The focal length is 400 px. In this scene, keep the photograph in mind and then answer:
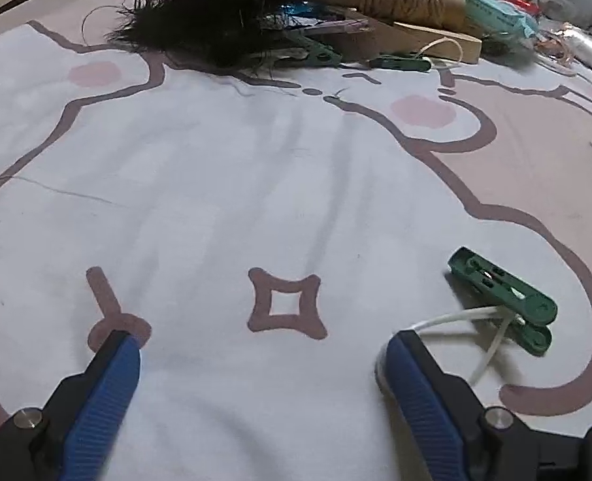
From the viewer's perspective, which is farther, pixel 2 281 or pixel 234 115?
pixel 234 115

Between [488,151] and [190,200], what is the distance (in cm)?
17.4

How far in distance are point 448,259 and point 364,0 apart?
29.4 cm

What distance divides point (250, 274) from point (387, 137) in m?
0.126

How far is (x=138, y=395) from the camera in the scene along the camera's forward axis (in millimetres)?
100

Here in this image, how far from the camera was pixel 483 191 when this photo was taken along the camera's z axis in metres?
0.191

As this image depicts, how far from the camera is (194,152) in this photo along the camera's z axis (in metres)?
0.191

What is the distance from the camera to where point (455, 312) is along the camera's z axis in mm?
137

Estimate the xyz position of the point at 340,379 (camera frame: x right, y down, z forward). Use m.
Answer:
(0.014, 0.041, 0.115)

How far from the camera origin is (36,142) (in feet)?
0.576

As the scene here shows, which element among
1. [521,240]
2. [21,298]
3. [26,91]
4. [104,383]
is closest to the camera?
[104,383]

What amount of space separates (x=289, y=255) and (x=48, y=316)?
8.8 centimetres

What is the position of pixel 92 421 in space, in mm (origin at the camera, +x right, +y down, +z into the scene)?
(-45, 41, 75)

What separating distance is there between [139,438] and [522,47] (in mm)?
459

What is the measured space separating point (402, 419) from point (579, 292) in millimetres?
109

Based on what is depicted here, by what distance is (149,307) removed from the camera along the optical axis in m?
0.122

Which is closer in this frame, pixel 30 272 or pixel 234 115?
pixel 30 272

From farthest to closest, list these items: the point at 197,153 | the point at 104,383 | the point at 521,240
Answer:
1. the point at 197,153
2. the point at 521,240
3. the point at 104,383

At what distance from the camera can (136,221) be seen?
14.9 cm

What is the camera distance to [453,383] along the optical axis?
8.8 centimetres

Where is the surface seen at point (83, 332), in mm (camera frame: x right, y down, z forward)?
(-65, 29, 109)

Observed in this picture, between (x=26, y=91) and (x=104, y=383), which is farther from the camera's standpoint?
(x=26, y=91)

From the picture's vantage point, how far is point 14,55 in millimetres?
234
